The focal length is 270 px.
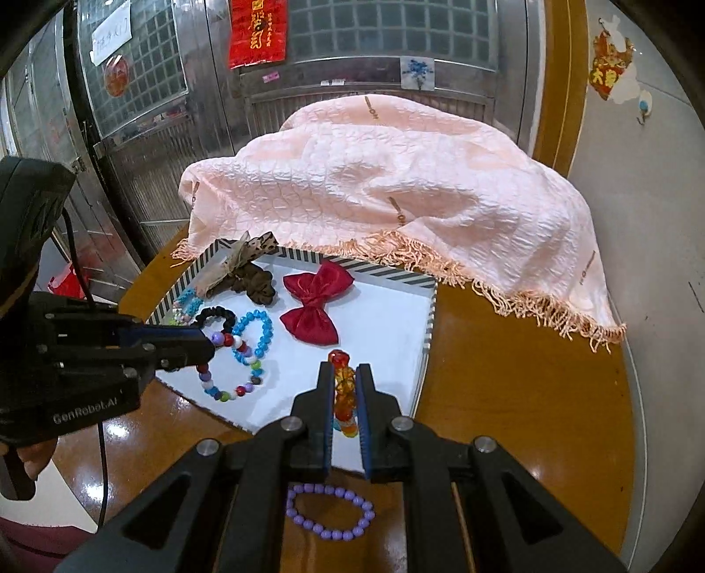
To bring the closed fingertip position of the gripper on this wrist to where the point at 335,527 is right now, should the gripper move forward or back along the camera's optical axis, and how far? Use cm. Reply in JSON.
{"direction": "forward", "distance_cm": 4.2}

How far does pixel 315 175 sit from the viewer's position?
36.8 centimetres

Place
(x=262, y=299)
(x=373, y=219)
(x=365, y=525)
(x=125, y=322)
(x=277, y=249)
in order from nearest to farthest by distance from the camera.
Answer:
(x=125, y=322)
(x=365, y=525)
(x=262, y=299)
(x=277, y=249)
(x=373, y=219)

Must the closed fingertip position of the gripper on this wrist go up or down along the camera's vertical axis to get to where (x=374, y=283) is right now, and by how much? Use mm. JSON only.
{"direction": "up", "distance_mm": 59}

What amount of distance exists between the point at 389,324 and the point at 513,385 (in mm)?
163

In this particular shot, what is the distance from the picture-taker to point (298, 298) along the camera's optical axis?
0.340m

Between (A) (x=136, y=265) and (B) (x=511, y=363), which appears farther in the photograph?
(A) (x=136, y=265)

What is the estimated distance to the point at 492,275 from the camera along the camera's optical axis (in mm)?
327

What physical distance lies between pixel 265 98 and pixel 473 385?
76.3 centimetres

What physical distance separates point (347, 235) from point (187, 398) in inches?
12.89

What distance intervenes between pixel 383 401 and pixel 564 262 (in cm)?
34.8

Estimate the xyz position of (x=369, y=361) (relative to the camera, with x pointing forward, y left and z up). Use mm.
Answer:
(277, -30, -63)

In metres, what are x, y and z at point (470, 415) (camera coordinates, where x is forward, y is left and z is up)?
(0.229, -0.129, -0.114)

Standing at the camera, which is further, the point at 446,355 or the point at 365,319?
the point at 365,319

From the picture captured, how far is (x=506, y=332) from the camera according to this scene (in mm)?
287

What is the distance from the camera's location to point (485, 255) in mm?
331

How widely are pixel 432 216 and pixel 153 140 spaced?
0.999 meters

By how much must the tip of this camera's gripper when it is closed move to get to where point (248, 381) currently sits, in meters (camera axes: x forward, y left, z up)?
(0.129, 0.096, -0.047)

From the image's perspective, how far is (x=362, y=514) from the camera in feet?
0.585

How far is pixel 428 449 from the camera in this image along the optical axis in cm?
6.6

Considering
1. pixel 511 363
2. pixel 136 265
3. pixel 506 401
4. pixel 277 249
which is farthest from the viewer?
pixel 136 265

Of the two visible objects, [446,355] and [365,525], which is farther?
[446,355]

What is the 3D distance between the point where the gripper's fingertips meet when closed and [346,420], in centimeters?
2.5

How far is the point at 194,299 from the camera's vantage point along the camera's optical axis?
346 millimetres

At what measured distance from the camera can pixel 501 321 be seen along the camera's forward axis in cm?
29.8

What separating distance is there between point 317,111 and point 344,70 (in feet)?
0.415

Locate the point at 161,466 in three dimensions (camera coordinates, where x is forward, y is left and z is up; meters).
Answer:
(0.202, 0.194, -0.179)
